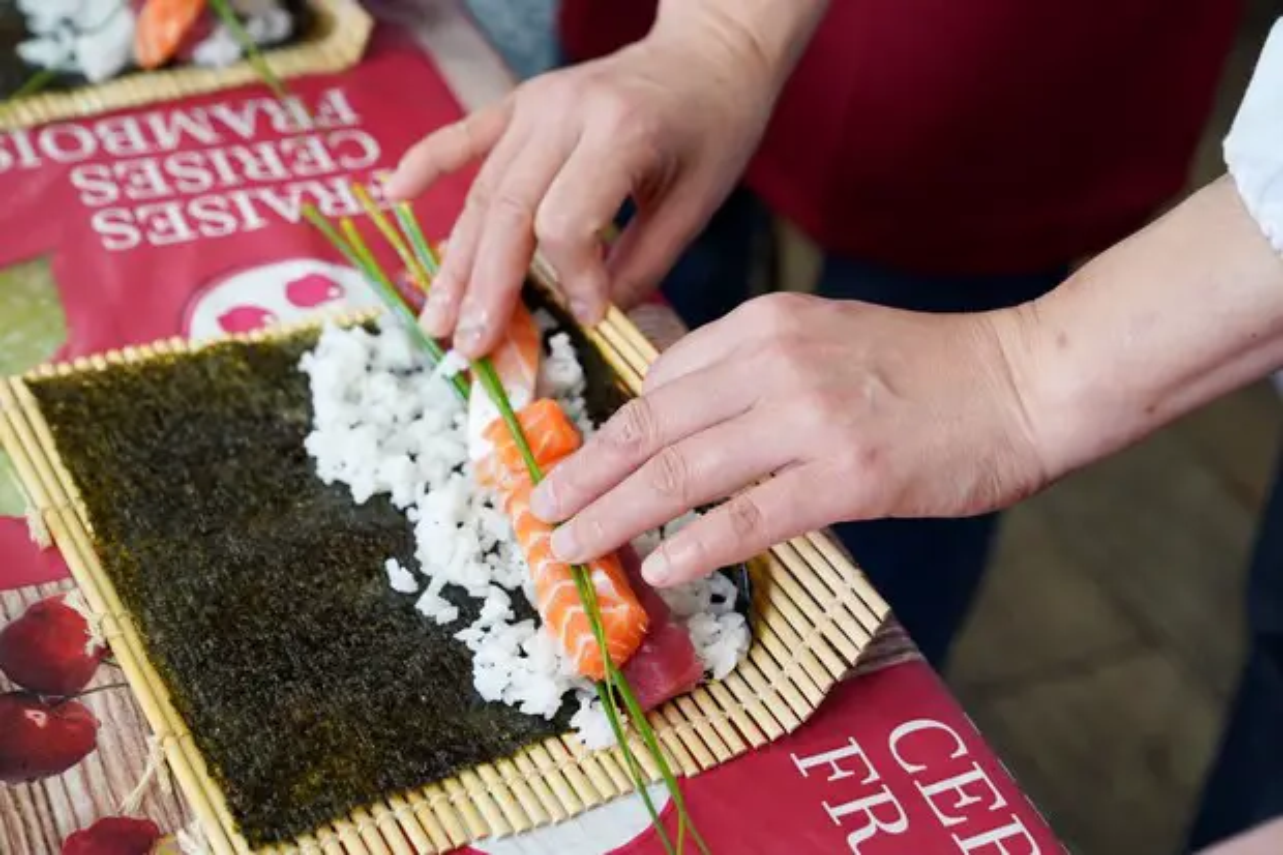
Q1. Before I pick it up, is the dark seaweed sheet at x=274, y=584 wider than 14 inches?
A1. no

